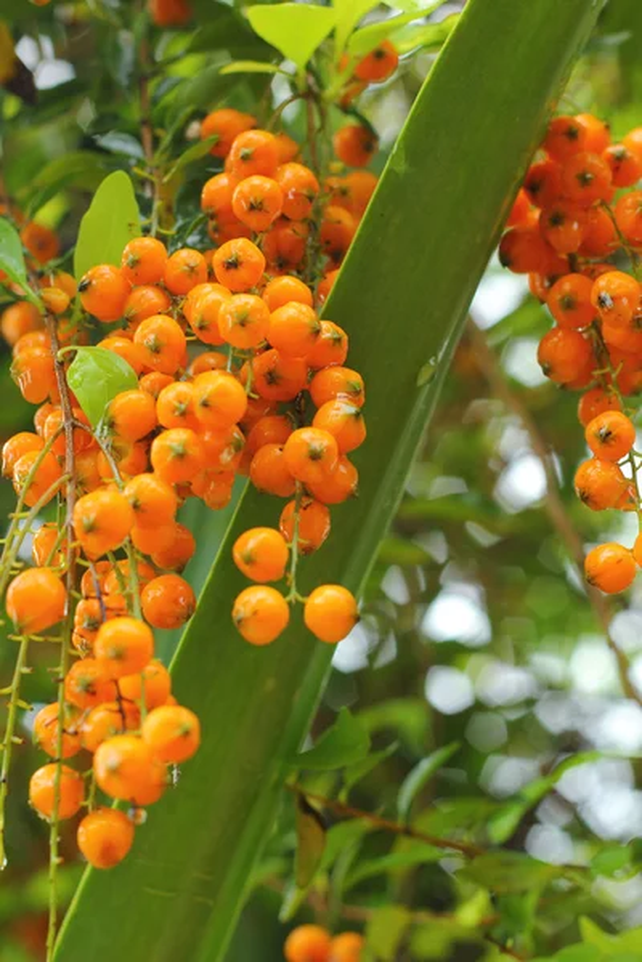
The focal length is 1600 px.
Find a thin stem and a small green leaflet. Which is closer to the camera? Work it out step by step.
Thin stem: pixel (387, 823), depth ~ 33.9 cm
Small green leaflet: pixel (108, 225), depth ~ 28.0 cm
Depths: 28.0 < 33.9
Closer to the camera: small green leaflet
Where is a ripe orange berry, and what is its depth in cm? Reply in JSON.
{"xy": [129, 770], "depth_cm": 21.8}
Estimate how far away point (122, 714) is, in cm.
22.6
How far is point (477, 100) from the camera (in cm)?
27.3
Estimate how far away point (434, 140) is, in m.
0.274
